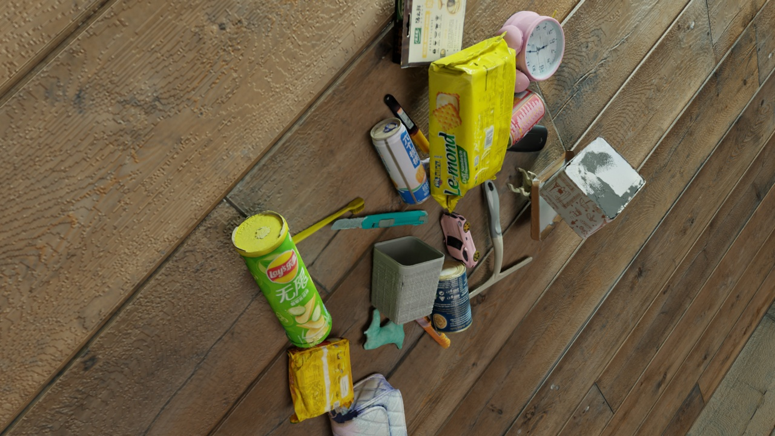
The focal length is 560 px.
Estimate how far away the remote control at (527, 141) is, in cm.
102.8
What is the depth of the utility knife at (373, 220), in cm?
88.3
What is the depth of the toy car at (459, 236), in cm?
98.3
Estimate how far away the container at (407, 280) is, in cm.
91.0
